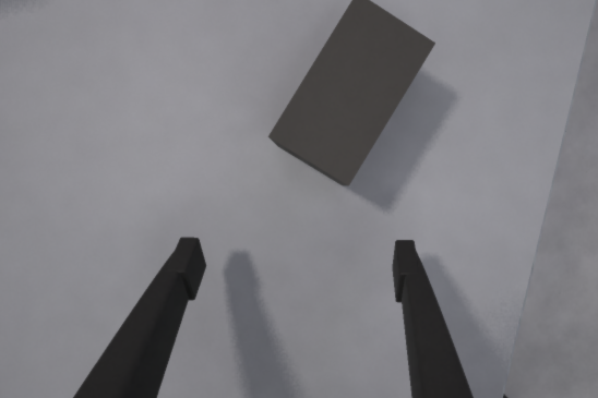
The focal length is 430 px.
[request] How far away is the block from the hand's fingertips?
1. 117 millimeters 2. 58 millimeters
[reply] 2
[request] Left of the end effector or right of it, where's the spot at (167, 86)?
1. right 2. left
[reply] 2
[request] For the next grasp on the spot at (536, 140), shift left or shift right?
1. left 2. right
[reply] 2
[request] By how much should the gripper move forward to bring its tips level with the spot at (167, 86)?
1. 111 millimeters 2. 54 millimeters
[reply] 2
